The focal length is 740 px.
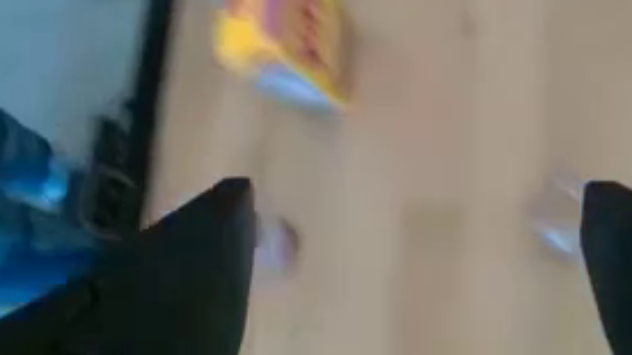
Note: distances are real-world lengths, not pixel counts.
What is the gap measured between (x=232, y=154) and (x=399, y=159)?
12.5 centimetres

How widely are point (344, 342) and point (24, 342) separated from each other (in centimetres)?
43.8

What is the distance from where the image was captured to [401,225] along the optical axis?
0.49 m

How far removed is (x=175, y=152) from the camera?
0.56 m

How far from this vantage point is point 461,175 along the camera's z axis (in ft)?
1.59

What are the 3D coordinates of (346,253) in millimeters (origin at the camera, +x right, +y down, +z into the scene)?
(21, 49, 502)

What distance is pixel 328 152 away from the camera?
1.707ft

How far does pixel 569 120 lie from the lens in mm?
466

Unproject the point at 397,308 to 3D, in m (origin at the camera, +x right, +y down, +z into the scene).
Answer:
(0.052, 0.081, 0.483)

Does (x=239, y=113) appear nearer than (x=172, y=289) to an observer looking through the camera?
No

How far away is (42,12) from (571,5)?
1523 millimetres

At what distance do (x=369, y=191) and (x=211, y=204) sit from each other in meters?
0.41

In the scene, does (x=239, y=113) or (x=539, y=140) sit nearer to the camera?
(x=539, y=140)

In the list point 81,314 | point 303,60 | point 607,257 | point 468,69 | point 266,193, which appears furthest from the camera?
point 266,193

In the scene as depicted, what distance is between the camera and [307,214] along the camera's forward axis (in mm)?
516

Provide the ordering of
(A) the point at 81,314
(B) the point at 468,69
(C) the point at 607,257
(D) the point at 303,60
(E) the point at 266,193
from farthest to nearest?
(E) the point at 266,193 → (B) the point at 468,69 → (D) the point at 303,60 → (C) the point at 607,257 → (A) the point at 81,314

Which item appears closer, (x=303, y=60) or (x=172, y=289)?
(x=172, y=289)

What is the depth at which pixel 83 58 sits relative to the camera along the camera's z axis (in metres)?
1.67

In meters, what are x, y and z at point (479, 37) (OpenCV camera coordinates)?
(0.112, -0.095, 0.497)

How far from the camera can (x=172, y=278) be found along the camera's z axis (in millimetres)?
77

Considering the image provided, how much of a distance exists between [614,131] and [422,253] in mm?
143

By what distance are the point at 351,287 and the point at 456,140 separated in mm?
118

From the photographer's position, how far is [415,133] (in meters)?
0.50
